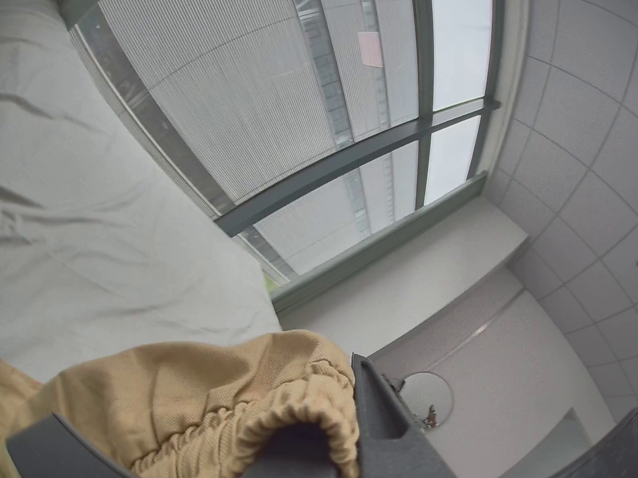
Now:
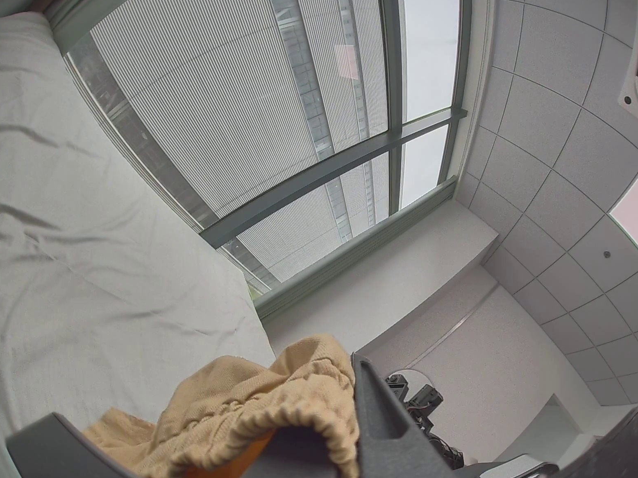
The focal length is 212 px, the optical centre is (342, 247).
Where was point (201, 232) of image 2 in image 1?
[217, 219]
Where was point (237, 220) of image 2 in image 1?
[253, 208]
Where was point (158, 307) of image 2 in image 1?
[158, 301]
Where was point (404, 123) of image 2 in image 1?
[433, 111]
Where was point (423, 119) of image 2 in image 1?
[452, 109]
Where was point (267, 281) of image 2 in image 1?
[285, 272]
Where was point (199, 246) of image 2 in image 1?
[212, 233]
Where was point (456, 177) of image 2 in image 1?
[486, 172]
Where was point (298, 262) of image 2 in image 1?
[317, 256]
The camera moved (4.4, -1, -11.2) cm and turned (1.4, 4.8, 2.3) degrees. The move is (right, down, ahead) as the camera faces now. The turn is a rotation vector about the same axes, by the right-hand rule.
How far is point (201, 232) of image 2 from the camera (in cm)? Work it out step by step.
Same point in image 1: (217, 219)
Lens distortion: too large to triangulate
Depth: about 132.4 cm
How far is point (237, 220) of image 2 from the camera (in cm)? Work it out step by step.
Same point in image 1: (253, 208)
Lens distortion: too large to triangulate
Depth: about 133.9 cm
